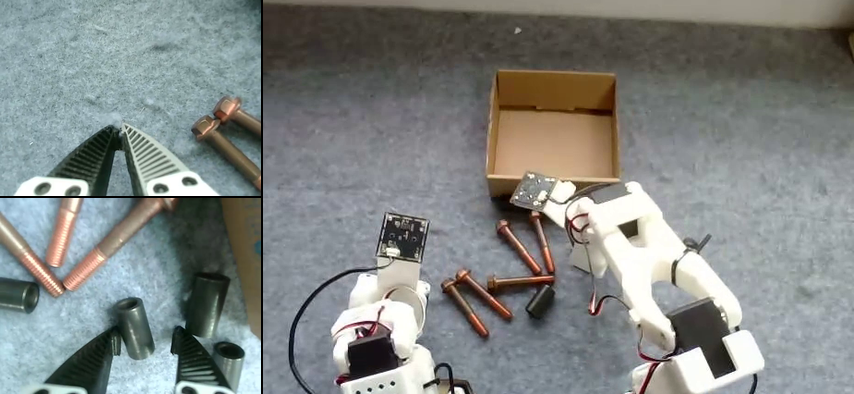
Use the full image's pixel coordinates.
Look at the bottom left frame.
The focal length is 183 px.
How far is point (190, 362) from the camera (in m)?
0.09
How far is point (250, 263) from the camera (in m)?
0.09
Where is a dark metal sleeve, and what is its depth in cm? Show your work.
Position in the image: (135, 328)
Opposite edges: (125, 298), (142, 359)
Apparent size = √((142 − 125)² + (359 − 298)²) = 63 px
True size ≈ 3.7 cm
Depth = focal length × true size / apparent size = 183 × 3.7 / 63 = 10.7 cm
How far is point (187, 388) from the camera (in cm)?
7.3
